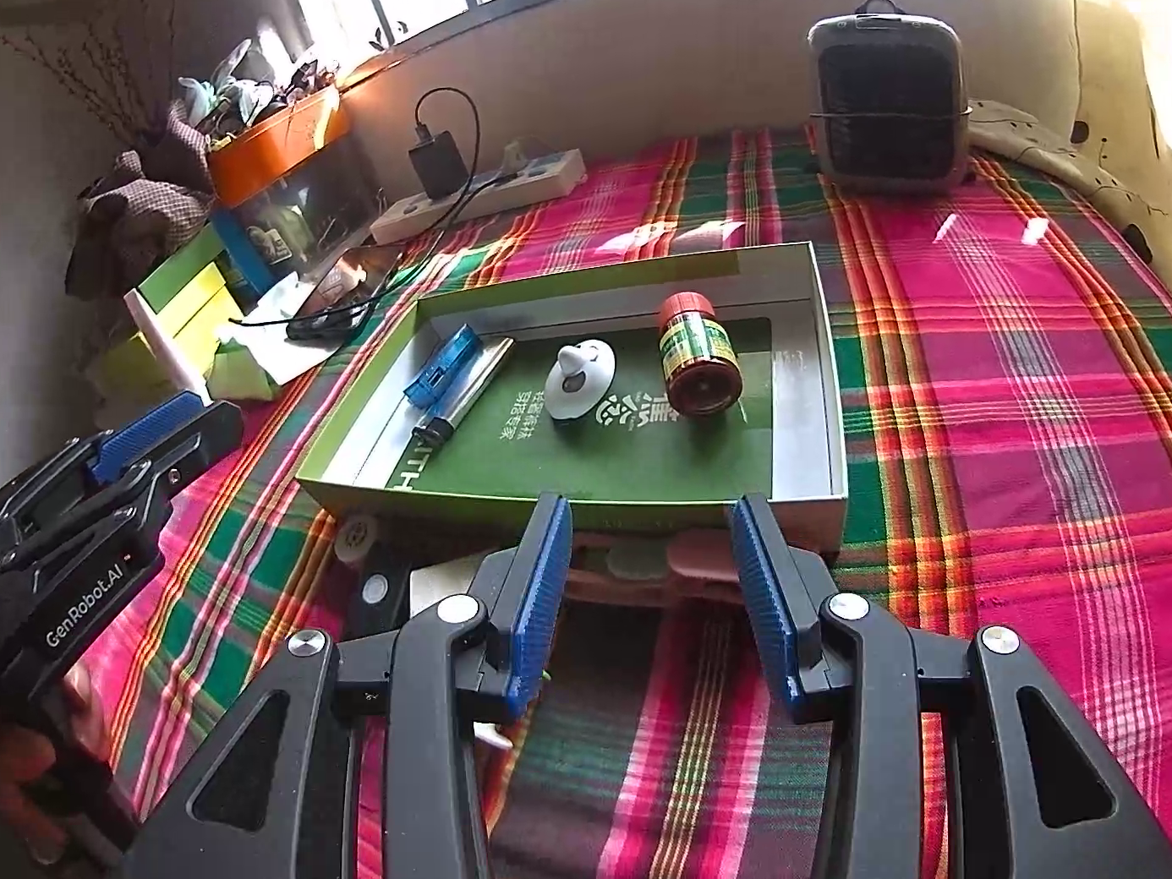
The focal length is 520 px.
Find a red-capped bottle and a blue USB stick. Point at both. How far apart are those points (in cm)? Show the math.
Red-capped bottle: at (698, 355), depth ≈ 20.9 cm
Blue USB stick: at (444, 368), depth ≈ 27.4 cm
Difference across the image ≈ 13.3 cm
Depth difference = 27.4 - 20.9 = 6.5 cm
Total distance = √(difference across the image² + depth difference²) = √(13.3² + 6.5²) = 14.8 cm
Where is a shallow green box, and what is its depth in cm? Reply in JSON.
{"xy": [807, 351], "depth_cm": 23.9}
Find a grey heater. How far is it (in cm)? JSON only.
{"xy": [888, 97], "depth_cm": 29.2}
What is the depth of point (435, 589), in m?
0.17
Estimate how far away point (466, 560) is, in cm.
17.7
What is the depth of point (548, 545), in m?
0.10
